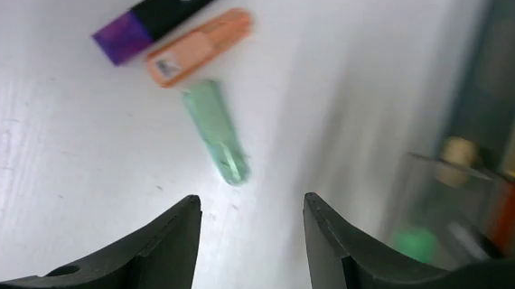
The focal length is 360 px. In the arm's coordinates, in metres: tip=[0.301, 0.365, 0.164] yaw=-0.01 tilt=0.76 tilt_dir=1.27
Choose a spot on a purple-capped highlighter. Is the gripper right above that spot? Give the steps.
Purple-capped highlighter: pixel (135, 30)
Where the gripper would land: (212, 157)
Offset right in the picture ≈ -0.051 m
Offset up in the picture ≈ 0.091 m
Picture right, in the arm's axes = (cos(yaw), sin(yaw)) = (cos(-0.01), sin(-0.01)) = (1.000, -0.010)
Picture up, in the arm's axes = (-sin(yaw), cos(yaw)) = (0.010, 1.000)
Move = offset right * picture right + offset up * picture up = -0.051 * (1.000, -0.010) + 0.091 * (0.010, 1.000) = (-0.050, 0.092) m
Goal = tip + move = (0.301, 0.365) + (-0.050, 0.092) = (0.251, 0.457) m
Distance to move = sqrt((-0.050)^2 + 0.092^2) = 0.105 m
Lined up (within 0.02 m)? 0.105 >= 0.02, so no
